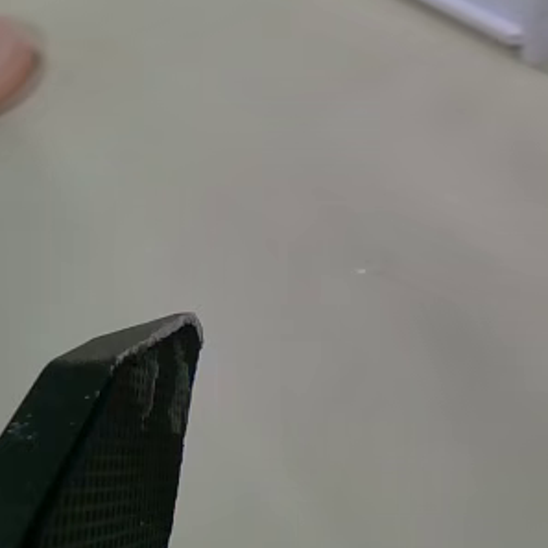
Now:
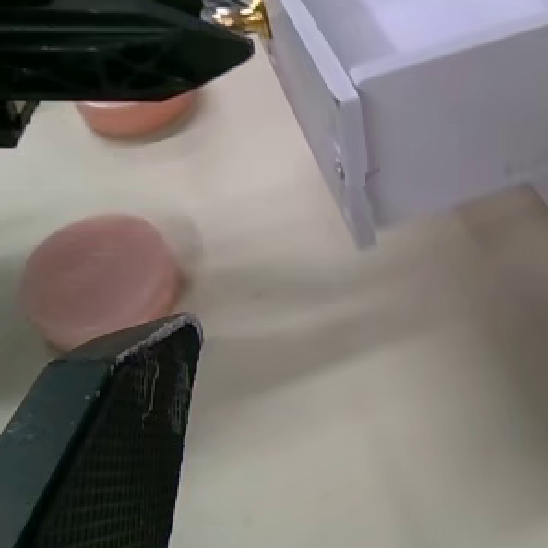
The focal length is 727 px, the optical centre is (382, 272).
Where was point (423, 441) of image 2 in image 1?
[233, 76]
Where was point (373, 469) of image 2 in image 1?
[203, 99]
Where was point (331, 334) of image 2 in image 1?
[154, 47]
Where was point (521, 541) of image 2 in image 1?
[307, 98]
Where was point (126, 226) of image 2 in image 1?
out of view
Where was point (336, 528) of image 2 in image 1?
[187, 132]
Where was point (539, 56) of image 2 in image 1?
out of view
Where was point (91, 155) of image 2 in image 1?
out of view
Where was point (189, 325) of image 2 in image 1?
on the gripper
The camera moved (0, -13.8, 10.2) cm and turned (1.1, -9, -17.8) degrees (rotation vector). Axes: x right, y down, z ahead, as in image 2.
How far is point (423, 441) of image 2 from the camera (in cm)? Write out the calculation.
Same point in image 1: (233, 76)
Lens distortion: small
With the camera's turn undone = (233, 76) rotated by (-1.1, 9, 17.8) degrees = (411, 75)
Parallax in y = 75 - 441 = -366 px
Pixels from centre = 75 - 272 = -197 px
Depth = (focal length * move down - pixels from centre * move ahead) / parallax = (727 * (-13.8) - (-197) * 10.2) / (-366) = (-10032.6 - (-2009.4)) / (-366) = -8023.2 / (-366) = 21.9 cm
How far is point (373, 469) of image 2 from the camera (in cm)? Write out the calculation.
Same point in image 1: (203, 99)
Lens distortion: small
With the camera's turn undone = (203, 99) rotated by (-1.1, 9, 17.8) degrees = (377, 89)
Parallax in y = 89 - 469 = -380 px
Pixels from centre = 89 - 272 = -183 px
Depth = (focal length * move down - pixels from centre * move ahead) / parallax = (727 * (-13.8) - (-183) * 10.2) / (-380) = (-10032.6 - (-1866.6)) / (-380) = -8166 / (-380) = 21.5 cm
